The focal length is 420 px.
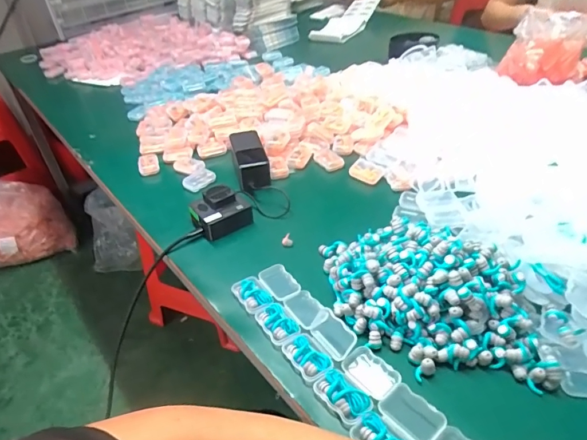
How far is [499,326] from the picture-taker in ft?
1.456

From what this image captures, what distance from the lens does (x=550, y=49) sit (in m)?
0.911

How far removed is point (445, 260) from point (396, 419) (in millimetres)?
178

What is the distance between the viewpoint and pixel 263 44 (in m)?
1.291

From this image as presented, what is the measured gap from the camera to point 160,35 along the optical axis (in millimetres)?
1442

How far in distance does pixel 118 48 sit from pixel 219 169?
0.798 meters

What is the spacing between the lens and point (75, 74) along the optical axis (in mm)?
1276

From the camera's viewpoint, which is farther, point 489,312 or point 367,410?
point 489,312

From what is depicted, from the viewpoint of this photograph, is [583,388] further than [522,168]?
No

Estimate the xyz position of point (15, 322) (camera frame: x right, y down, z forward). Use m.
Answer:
(-1.051, 0.387, 1.460)

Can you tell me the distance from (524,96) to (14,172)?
6.949 ft

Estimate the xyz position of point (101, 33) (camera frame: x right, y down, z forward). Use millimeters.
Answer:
(-664, -637, 1441)

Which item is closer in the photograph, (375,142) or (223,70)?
(375,142)

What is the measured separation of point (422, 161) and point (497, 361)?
0.389 metres

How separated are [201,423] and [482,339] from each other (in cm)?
31.3

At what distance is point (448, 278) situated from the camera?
454mm

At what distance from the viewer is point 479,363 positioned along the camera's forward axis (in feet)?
1.440

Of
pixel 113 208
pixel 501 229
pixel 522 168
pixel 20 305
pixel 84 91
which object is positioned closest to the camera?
pixel 501 229

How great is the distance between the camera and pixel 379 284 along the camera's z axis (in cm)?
48.7

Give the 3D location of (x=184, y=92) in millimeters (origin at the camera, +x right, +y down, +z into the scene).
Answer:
(-283, -323, 1081)

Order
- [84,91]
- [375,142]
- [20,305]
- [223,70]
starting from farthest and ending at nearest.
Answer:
[20,305] → [84,91] → [223,70] → [375,142]

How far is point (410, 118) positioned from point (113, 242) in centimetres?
135.5

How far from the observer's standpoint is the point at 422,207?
646 mm
